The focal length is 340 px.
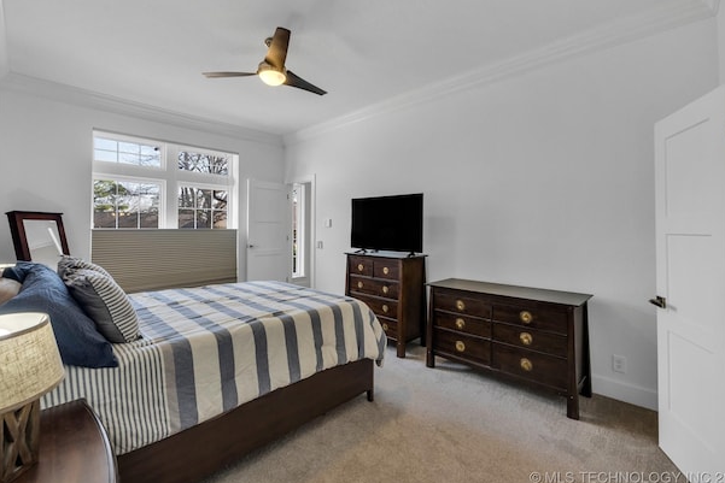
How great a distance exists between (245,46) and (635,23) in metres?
2.88

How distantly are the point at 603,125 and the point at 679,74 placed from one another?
49 cm

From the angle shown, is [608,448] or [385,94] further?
[385,94]

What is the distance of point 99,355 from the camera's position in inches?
52.6

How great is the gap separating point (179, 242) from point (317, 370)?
10.4ft

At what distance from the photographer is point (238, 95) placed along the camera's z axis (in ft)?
12.3

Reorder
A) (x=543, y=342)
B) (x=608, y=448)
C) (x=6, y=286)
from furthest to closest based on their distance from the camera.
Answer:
(x=543, y=342) → (x=608, y=448) → (x=6, y=286)

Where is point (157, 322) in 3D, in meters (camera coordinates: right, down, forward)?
(-1.15, 0.45, 1.89)

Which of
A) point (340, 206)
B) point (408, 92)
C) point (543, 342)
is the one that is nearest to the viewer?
point (543, 342)

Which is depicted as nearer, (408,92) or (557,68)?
(557,68)

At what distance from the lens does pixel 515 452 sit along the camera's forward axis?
1.91 m

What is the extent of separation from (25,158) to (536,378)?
4986mm

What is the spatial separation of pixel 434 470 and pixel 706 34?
124 inches

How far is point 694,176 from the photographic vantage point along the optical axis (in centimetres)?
162

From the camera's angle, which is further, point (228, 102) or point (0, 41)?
point (228, 102)

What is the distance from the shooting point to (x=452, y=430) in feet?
6.91

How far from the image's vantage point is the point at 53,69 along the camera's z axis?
3.09 metres

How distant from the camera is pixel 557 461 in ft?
5.97

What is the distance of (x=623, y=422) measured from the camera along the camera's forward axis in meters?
2.18

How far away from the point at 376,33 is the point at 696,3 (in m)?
2.06

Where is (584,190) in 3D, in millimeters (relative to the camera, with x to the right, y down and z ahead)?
(1725, -396, 2593)

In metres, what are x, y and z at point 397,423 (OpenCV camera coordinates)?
(0.22, 1.17, 2.18)

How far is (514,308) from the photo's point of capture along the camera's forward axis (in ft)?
8.25
